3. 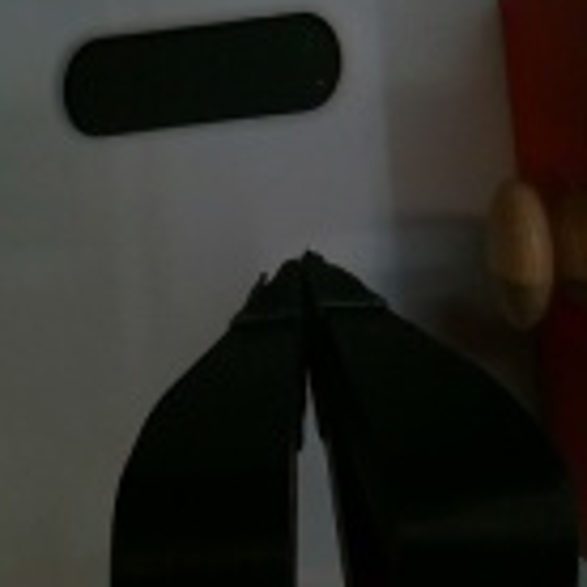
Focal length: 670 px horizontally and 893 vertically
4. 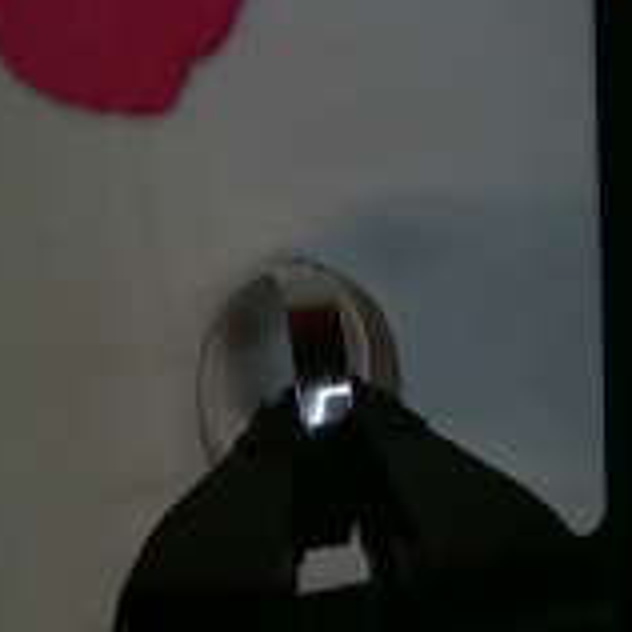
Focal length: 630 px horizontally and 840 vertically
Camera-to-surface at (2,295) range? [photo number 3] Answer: 7.8 inches
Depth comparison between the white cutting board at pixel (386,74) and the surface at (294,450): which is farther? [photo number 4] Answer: the white cutting board at pixel (386,74)
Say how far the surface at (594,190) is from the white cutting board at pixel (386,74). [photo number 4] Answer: 3.0 inches
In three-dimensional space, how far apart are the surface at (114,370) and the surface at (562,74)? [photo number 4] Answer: 6.5 inches
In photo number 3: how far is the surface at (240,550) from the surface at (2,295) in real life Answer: 5.9 inches
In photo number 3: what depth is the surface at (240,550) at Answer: 2.9 inches
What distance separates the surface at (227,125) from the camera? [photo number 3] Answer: 7.9 inches
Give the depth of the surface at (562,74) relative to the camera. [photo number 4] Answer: 8.2 inches
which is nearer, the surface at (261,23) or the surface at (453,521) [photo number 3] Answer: the surface at (453,521)
